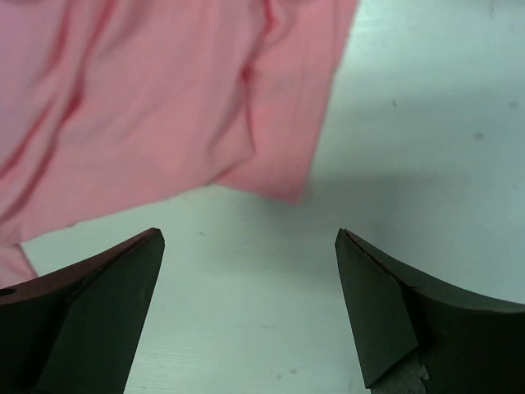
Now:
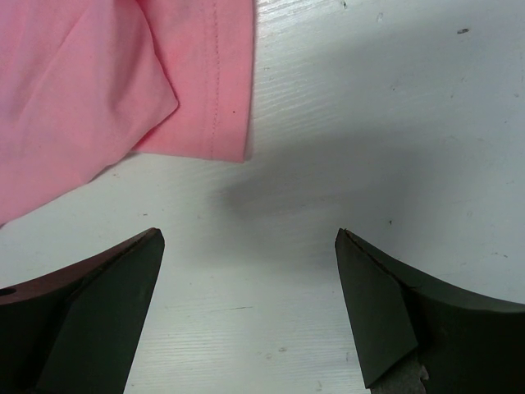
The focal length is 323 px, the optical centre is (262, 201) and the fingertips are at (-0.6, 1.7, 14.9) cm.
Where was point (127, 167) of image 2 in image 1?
[199, 194]
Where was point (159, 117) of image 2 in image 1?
[236, 161]
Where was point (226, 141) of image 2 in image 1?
[285, 186]
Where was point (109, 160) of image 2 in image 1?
[190, 187]
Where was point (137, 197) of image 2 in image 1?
[198, 218]
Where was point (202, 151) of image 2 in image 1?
[263, 190]
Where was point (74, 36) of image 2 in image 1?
[189, 93]
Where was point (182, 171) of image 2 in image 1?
[242, 204]
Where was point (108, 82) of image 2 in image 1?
[213, 131]
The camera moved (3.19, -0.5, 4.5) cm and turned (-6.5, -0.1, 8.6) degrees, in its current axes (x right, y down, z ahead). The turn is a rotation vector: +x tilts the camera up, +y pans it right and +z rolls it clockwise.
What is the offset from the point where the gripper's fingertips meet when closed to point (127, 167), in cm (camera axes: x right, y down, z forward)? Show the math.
Same point in image 1: (199, 194)
Lens distortion: small
Corrected for the turn = (199, 194) rotated by (6.5, 0.1, -8.6) degrees = (196, 167)
Parallax in x = 196 - 127 = 69 px
Pixels from centre = 196 - 262 = -66 px
Depth = (focal length * move right - pixels from centre * move ahead) / parallax = (323 * 3.19 - (-66) * 4.5) / 69 = (1030.37 - (-297)) / 69 = 1327.37 / 69 = 19.2 cm
Right of the camera = (x - centre x) * depth / focal length = (127 - 262) * 19.2 / 323 = -8.0 cm
Down from the camera = (y - centre y) * depth / focal length = (167 - 201) * 19.2 / 323 = -2.0 cm
From the fingertips = (right, down, depth) - fingertips = (-8.0, -2.0, 19.2) - (-0.6, 1.7, 14.9) = (-7.4, -3.7, 4.3) cm
Between the fingers? no
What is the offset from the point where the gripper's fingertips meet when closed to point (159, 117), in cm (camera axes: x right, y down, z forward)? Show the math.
Same point in image 1: (236, 161)
Lens distortion: small
Corrected for the turn = (236, 161) rotated by (6.5, 0.1, -8.6) degrees = (227, 128)
Parallax in x = 227 - 159 = 68 px
Pixels from centre = 227 - 262 = -35 px
Depth = (focal length * move right - pixels from centre * move ahead) / parallax = (323 * 3.19 - (-35) * 4.5) / 68 = (1030.37 - (-157.5)) / 68 = 1187.87 / 68 = 17.5 cm
Right of the camera = (x - centre x) * depth / focal length = (159 - 262) * 17.5 / 323 = -5.6 cm
Down from the camera = (y - centre y) * depth / focal length = (117 - 201) * 17.5 / 323 = -4.6 cm
From the fingertips = (right, down, depth) - fingertips = (-5.6, -4.6, 17.5) - (-0.6, 1.7, 14.9) = (-5.0, -6.3, 2.6) cm
Between the fingers? no
